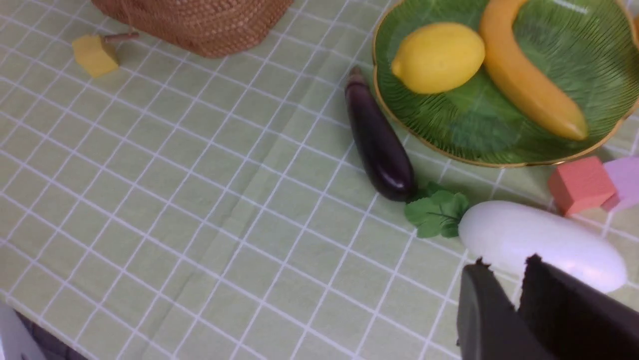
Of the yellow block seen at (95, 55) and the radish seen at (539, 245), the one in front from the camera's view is the radish.
